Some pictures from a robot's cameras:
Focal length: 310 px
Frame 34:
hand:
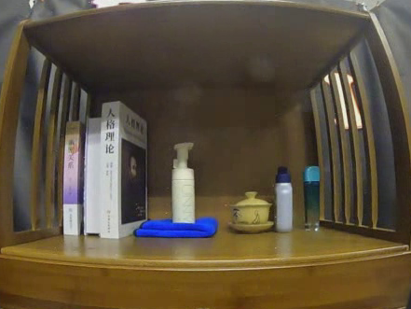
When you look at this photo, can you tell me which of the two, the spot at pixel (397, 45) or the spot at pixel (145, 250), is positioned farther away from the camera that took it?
the spot at pixel (397, 45)
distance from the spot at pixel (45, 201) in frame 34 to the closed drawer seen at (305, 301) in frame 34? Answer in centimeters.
about 42.3cm
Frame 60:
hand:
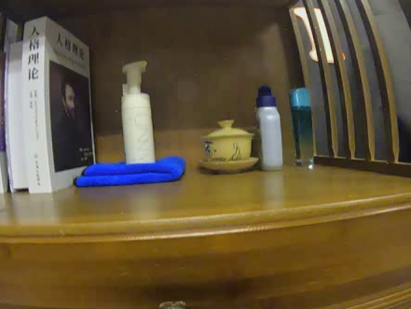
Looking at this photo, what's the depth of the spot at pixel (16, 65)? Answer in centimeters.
about 34.1cm
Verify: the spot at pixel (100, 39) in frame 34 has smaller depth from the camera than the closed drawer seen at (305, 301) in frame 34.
no
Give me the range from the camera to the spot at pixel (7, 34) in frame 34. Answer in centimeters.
about 106.6cm
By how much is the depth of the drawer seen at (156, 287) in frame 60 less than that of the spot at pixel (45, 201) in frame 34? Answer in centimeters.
27.9cm
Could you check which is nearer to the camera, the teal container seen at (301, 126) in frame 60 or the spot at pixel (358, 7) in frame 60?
the spot at pixel (358, 7) in frame 60
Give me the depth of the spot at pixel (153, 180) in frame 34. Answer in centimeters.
about 68.1cm
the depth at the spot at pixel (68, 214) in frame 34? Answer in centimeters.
about 48.6cm
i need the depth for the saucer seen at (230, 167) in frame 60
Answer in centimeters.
about 41.4cm
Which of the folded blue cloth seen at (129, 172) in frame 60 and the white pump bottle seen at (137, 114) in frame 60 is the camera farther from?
the white pump bottle
